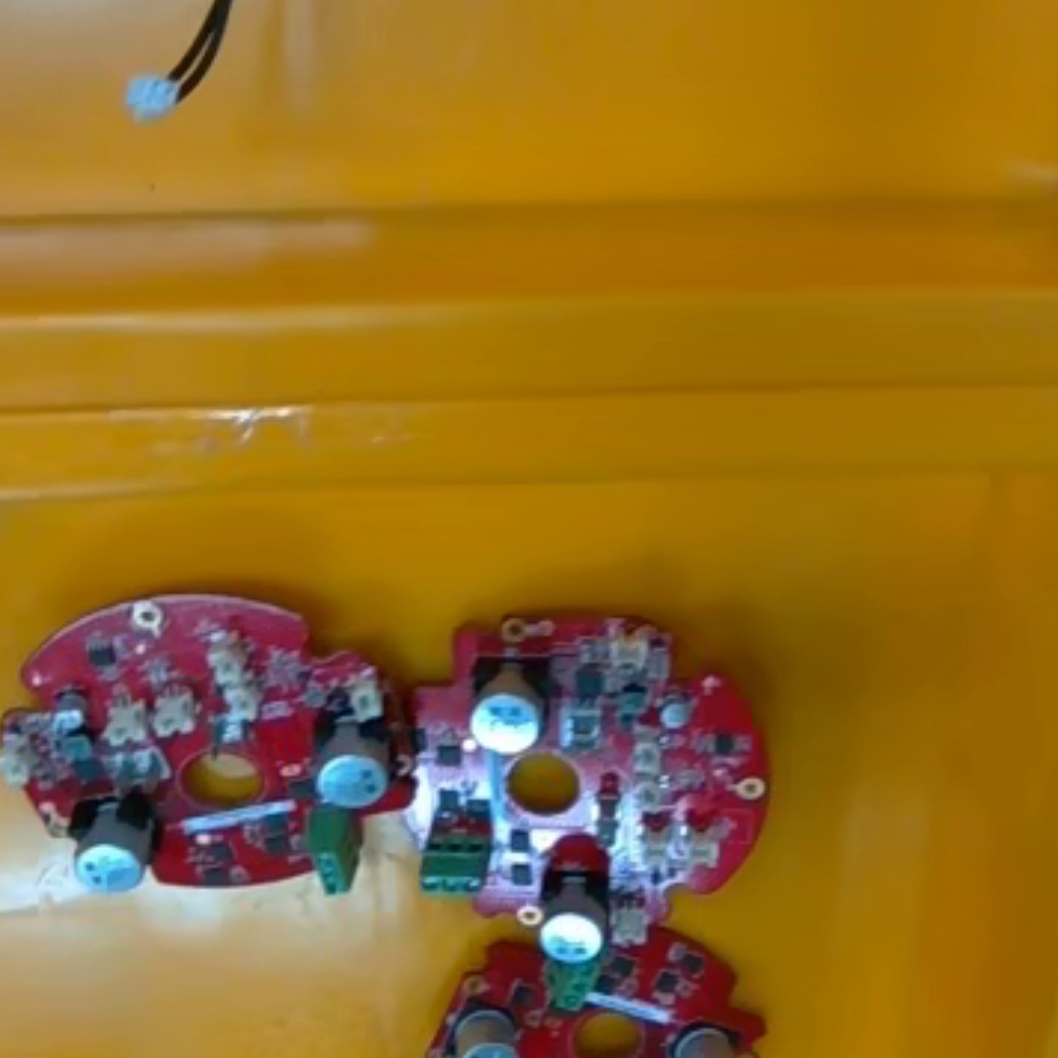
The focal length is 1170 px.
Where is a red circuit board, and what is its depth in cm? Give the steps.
Location: (132, 696)
Edge pixels: (1, 740), (408, 740)
Span in the image = 408 − 1 = 407 px
Physical span ≈ 9.3 cm
Distance = focal length × physical span / span in the image = 1170 × 9.3 / 407 = 26.7 cm
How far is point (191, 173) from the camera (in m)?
0.226
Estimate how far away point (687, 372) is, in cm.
18.4
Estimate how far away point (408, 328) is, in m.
0.179
